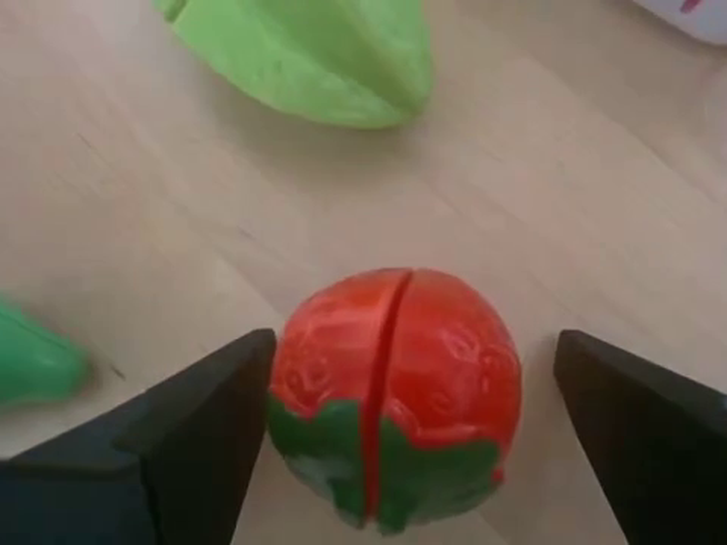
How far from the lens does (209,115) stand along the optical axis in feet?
0.416

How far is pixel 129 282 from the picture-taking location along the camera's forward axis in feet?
0.384

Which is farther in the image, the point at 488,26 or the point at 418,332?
the point at 488,26

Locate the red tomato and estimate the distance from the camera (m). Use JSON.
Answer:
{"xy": [390, 397], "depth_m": 0.068}

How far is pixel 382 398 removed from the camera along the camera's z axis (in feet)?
0.226

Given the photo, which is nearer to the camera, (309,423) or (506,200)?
(309,423)

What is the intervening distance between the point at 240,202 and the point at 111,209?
32 millimetres

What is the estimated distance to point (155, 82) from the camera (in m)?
0.129

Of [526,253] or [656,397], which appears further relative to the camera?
[526,253]

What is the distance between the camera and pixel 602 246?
116mm

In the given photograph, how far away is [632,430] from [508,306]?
0.038 metres

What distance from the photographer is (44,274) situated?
0.388 feet

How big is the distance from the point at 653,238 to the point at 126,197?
12.9 centimetres

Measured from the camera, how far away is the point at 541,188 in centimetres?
12.0

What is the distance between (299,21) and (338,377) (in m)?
0.071

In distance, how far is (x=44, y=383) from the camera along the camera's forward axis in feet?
0.334

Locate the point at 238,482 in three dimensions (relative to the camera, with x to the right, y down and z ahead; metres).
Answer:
(-0.020, 0.034, 0.079)

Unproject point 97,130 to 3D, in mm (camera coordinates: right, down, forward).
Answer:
(-68, -36, 127)
